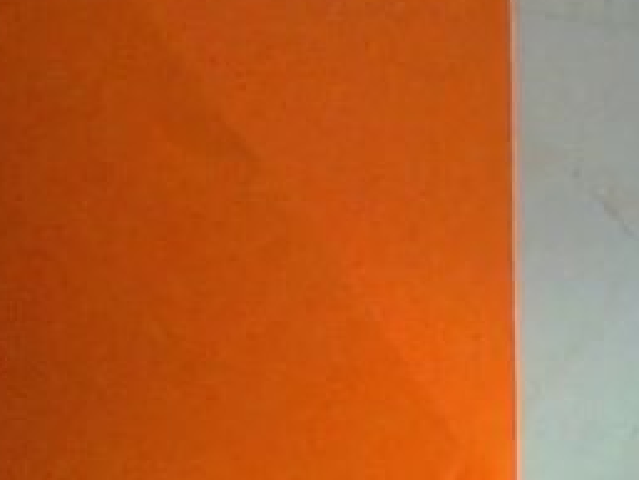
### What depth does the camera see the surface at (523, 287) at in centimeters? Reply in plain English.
The surface at (523, 287) is at a depth of 10 centimeters.

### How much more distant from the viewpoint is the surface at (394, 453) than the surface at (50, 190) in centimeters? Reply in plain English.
Along the viewing axis, the surface at (394, 453) lies beyond the surface at (50, 190) by 2 centimeters.

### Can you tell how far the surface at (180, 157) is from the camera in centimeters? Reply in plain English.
The camera is separated from the surface at (180, 157) by 7 centimeters.

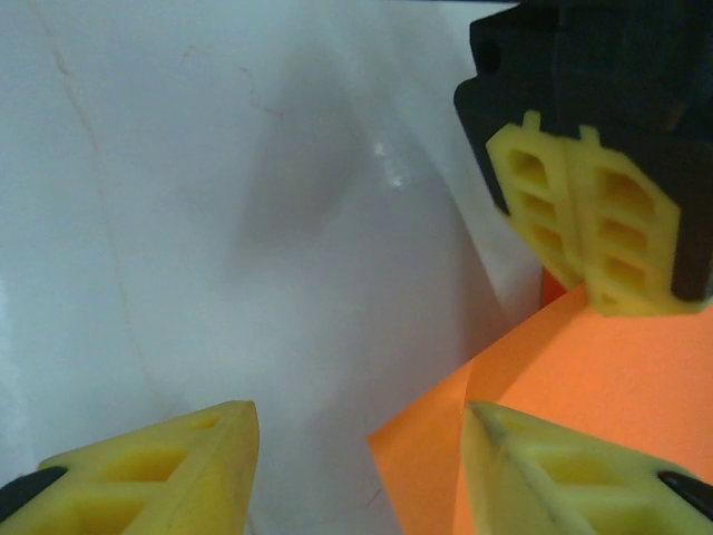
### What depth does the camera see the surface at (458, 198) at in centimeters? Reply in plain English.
The surface at (458, 198) is at a depth of 15 centimeters.

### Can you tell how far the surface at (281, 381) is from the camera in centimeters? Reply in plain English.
The camera is separated from the surface at (281, 381) by 11 centimeters.

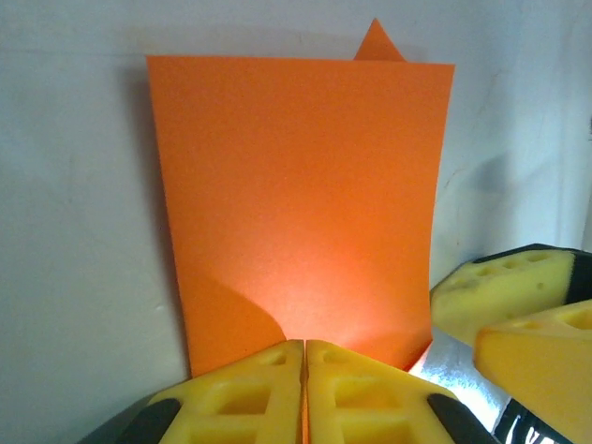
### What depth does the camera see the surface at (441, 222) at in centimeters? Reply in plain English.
The surface at (441, 222) is at a depth of 15 centimeters.

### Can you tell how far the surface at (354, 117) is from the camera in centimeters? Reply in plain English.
The camera is separated from the surface at (354, 117) by 9 centimeters.

